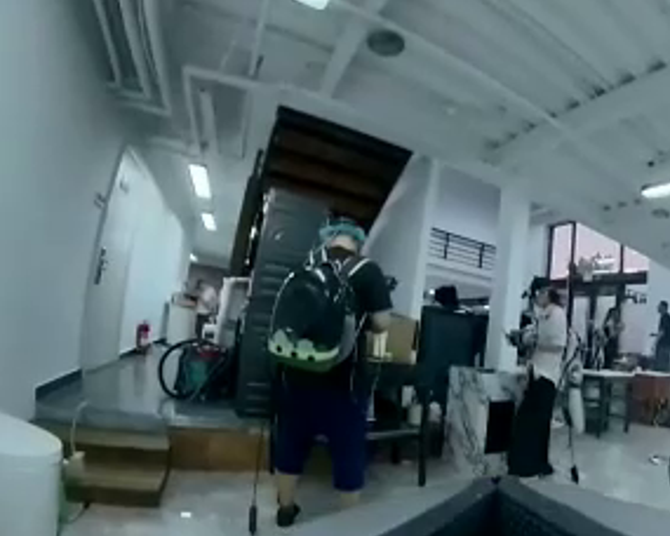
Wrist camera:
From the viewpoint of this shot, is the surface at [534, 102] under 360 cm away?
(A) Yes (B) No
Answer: (A) Yes
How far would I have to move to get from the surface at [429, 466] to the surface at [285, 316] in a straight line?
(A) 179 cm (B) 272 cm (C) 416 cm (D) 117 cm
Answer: (A) 179 cm
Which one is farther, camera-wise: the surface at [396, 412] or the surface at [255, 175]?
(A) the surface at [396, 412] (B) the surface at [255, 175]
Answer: (B) the surface at [255, 175]
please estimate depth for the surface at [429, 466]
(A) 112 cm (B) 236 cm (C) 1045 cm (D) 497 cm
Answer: (B) 236 cm
